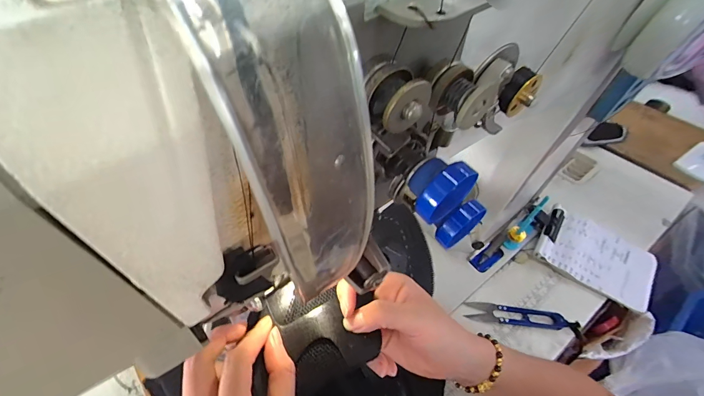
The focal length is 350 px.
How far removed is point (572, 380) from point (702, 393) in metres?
0.35

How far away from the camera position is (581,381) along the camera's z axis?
1.174 feet

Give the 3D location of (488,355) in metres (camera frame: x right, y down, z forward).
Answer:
(0.114, 0.132, 0.295)

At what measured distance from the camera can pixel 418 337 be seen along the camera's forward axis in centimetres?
25.8

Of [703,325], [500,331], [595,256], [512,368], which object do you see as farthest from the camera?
[703,325]

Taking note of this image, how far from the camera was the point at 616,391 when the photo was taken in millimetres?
534

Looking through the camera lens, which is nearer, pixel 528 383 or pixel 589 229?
pixel 528 383

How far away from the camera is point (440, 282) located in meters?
0.48

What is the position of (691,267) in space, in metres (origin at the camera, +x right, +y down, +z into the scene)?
(0.762, 0.156, 0.793)

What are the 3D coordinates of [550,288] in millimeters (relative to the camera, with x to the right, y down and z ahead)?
(271, 124, 484)

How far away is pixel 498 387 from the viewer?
35.5 centimetres

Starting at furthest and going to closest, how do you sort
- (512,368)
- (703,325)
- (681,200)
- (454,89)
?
(703,325), (681,200), (512,368), (454,89)

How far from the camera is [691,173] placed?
2.348 feet

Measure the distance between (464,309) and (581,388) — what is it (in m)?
0.15

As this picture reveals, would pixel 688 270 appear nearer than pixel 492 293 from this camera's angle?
No

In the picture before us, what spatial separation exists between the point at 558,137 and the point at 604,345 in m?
0.33

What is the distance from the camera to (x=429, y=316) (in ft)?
0.86

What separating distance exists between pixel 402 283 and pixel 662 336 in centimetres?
60.5

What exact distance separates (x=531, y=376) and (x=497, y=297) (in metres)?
0.14

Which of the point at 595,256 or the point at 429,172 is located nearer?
the point at 429,172

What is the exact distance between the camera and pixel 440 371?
0.28 meters

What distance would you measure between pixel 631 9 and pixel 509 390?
1.101 feet

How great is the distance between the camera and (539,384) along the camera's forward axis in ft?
1.15
